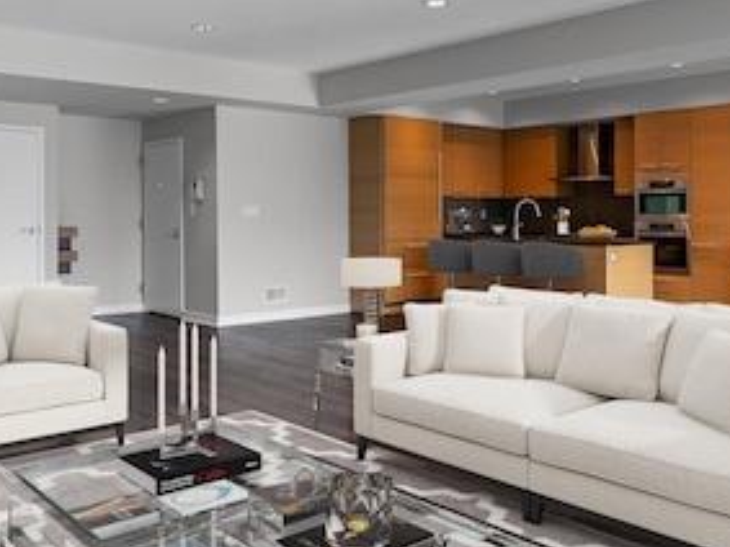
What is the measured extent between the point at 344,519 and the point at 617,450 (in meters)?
1.16

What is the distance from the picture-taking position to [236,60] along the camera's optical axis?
788cm

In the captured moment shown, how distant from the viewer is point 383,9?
586cm

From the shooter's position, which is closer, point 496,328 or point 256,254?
point 496,328

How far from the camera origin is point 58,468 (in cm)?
286

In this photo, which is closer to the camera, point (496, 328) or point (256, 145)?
point (496, 328)

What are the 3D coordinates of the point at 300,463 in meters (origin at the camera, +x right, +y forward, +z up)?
(-0.21, 2.88, -0.64)

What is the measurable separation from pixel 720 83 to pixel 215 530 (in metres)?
7.58

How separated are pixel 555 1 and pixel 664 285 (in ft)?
14.1

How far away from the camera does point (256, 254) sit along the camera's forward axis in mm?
9127

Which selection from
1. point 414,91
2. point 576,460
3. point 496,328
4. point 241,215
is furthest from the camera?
point 241,215

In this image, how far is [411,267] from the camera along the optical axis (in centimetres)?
971

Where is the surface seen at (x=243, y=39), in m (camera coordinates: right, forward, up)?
(-0.99, 6.93, 1.95)

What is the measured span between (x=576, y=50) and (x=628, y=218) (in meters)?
4.26

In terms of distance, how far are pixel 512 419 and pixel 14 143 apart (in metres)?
6.98

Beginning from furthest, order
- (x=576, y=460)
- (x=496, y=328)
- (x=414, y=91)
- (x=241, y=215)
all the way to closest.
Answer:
1. (x=241, y=215)
2. (x=414, y=91)
3. (x=496, y=328)
4. (x=576, y=460)

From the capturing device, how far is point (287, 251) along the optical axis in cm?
939

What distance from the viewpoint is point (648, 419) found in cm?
308

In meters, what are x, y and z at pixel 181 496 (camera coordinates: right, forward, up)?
(-0.54, 2.59, -0.67)

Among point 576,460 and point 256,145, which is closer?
point 576,460

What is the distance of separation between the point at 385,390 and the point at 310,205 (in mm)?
5888

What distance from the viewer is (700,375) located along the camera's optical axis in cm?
302

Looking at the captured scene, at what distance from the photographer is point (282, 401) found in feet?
17.8
